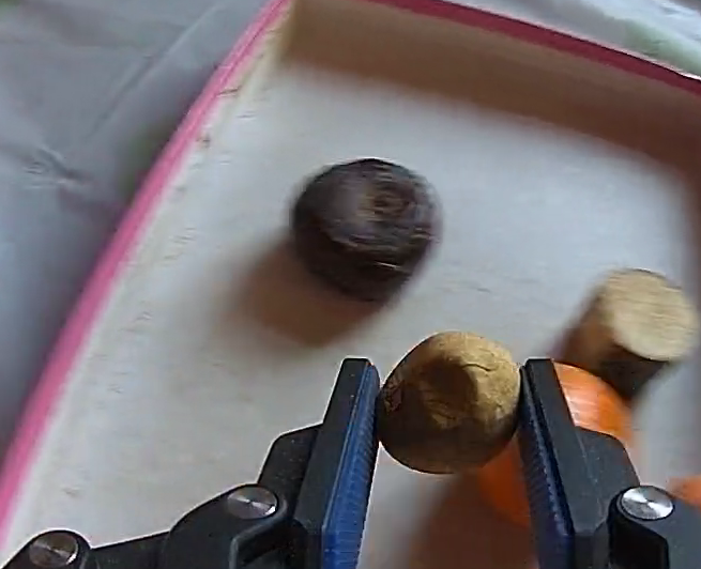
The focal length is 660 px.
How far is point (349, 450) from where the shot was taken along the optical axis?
9.8cm

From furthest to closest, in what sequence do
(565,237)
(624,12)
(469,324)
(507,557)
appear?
(624,12) > (565,237) > (469,324) > (507,557)

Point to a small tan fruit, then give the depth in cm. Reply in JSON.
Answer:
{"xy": [448, 403], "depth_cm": 10.9}

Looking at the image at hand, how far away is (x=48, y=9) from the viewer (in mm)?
269

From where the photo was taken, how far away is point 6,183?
0.694 ft

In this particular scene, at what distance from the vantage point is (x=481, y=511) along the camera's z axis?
6.30 inches

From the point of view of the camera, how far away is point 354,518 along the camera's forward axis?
91 mm

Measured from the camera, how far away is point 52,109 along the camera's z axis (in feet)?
0.76

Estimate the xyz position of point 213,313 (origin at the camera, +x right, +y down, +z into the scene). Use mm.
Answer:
(-39, 9, 185)

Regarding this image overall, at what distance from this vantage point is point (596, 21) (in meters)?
0.29

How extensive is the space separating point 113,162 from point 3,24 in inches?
4.78

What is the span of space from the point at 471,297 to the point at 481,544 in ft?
0.24

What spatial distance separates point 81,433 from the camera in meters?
0.16

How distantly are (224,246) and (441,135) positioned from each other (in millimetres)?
90

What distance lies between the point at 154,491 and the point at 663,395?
5.77 inches

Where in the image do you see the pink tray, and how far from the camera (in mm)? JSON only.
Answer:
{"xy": [202, 140], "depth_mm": 197}

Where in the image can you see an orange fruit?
[595, 417]

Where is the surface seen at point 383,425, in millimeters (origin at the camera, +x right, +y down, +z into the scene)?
(5, 25, 115)

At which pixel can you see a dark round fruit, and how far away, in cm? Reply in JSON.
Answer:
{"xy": [366, 231], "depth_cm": 17.8}

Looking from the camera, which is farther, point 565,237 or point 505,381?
point 565,237

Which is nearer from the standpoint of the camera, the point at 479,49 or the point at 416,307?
the point at 416,307
